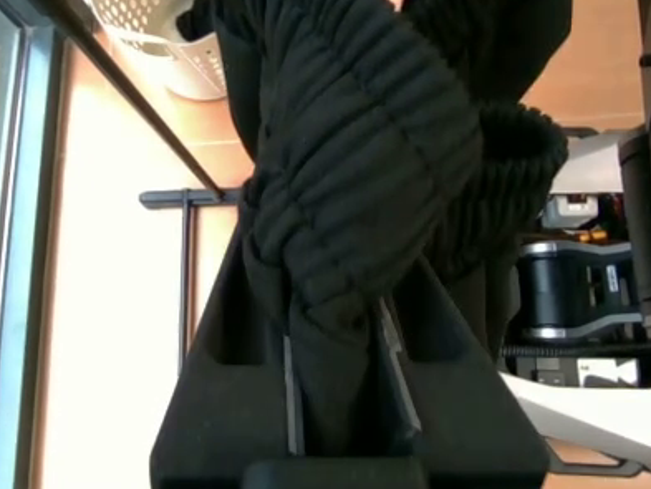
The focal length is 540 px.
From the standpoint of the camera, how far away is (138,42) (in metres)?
1.012

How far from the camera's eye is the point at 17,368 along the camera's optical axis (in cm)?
114.2

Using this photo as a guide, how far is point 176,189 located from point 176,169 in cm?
5.9

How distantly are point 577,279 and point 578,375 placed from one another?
6.57 inches

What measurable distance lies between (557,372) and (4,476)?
1128mm

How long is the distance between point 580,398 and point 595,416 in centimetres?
3.4

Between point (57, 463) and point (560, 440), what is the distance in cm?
102.7

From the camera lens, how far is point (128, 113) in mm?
1302

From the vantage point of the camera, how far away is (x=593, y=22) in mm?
1274

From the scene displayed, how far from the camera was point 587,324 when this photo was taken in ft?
3.209

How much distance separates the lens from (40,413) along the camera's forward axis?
118.5 cm

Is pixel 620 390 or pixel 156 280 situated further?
pixel 156 280

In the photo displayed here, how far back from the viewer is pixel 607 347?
98.2cm

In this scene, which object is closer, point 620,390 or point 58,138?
point 620,390

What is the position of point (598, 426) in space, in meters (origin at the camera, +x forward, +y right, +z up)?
(0.921, 0.441, -0.294)

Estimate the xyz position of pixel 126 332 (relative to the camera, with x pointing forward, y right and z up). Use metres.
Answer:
(1.207, -0.453, -0.200)

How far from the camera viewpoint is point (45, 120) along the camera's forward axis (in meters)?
1.243

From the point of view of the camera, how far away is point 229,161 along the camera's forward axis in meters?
1.268

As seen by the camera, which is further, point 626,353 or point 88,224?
point 88,224

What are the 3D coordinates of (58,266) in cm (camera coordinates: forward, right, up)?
(124.2, -63.7, -5.1)

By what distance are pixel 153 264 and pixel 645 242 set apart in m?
1.000
